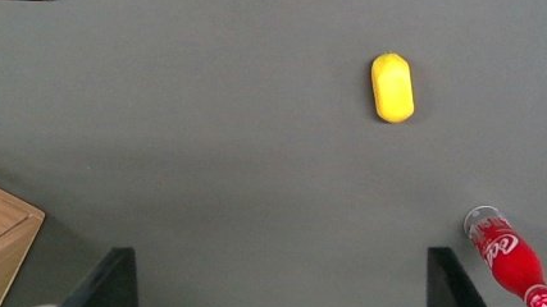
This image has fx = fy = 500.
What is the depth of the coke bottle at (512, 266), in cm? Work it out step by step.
Actual span ≈ 5.2 cm
Edge pixels: (497, 280), (532, 249)
Span in pixels = √((532 − 497)² + (280 − 249)²) = 47 px
Distance = focal length × actual span / span in pixels = 500 × 5.2 / 47 = 55.3 cm
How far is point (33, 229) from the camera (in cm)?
62.2
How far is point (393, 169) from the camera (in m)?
0.626
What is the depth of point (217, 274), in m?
0.652
